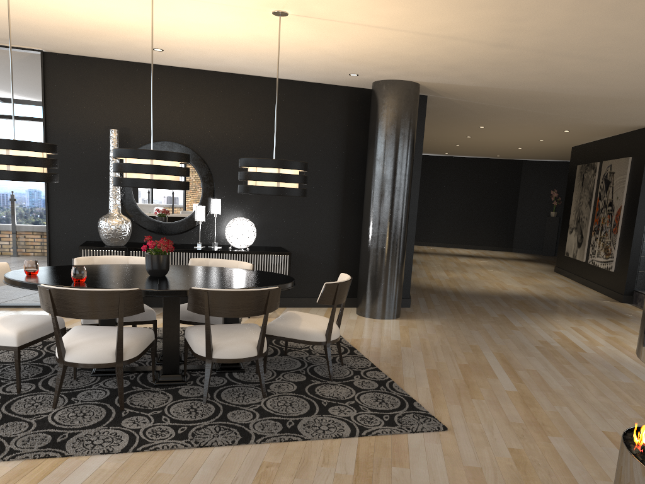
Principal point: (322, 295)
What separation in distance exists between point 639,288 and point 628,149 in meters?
2.32

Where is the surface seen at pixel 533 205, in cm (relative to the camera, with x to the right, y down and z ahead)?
(625, -267, 1650)

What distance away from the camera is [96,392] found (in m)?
3.83

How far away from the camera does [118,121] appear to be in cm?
612

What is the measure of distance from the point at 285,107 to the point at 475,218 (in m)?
11.5

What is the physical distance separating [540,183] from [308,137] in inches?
462

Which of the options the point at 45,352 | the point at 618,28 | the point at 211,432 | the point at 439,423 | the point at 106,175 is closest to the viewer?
the point at 211,432

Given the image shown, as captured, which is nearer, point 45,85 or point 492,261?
point 45,85

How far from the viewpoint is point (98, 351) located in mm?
3524

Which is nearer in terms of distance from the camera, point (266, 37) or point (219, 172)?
point (266, 37)

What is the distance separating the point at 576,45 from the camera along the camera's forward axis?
447 centimetres

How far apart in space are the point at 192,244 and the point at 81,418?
3446 millimetres

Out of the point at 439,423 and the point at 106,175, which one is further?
the point at 106,175

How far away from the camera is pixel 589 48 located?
4514 mm

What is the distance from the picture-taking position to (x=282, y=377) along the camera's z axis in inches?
171

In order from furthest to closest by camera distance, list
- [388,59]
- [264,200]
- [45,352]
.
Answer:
[264,200], [388,59], [45,352]

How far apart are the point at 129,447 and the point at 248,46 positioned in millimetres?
3764

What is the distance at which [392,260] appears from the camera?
21.5 feet

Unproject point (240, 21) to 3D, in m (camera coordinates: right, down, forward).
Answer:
(-0.64, -2.14, 4.36)

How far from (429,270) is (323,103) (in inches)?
222

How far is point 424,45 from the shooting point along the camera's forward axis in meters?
4.73

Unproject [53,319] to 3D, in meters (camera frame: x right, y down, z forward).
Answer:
(-1.66, 0.15, 3.43)

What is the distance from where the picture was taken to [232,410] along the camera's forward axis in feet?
12.0
